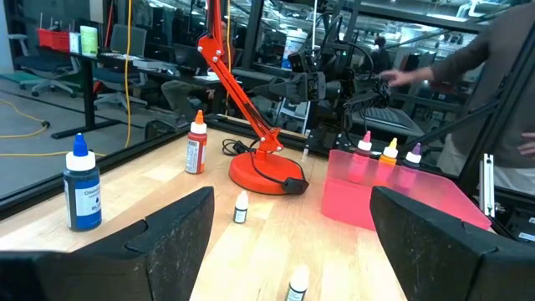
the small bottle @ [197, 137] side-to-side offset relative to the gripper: 14 centimeters left
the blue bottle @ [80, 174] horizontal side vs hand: left
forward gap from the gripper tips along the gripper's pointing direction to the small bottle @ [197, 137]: 37 centimeters
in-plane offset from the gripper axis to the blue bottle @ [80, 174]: 22 centimeters left, 7 centimeters down
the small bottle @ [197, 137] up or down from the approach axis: down
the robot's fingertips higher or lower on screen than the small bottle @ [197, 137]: lower
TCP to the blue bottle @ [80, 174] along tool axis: 18 centimeters
